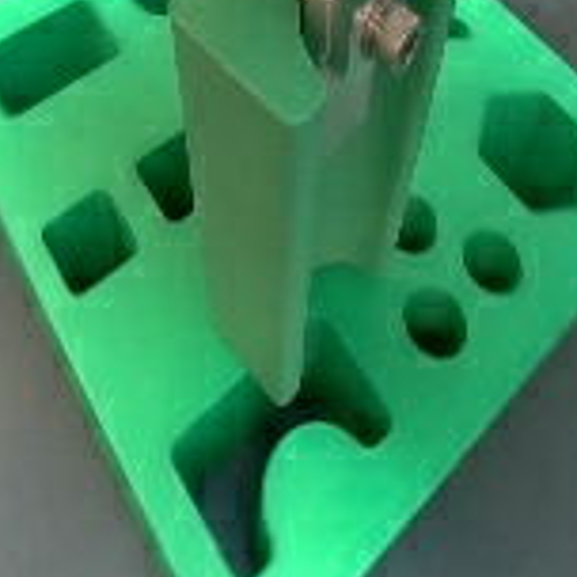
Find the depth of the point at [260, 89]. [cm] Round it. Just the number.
11

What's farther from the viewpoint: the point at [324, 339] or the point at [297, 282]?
point at [324, 339]

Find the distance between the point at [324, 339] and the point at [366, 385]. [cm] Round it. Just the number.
2

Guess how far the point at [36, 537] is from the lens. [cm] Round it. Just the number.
21

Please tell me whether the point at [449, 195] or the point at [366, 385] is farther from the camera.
point at [449, 195]

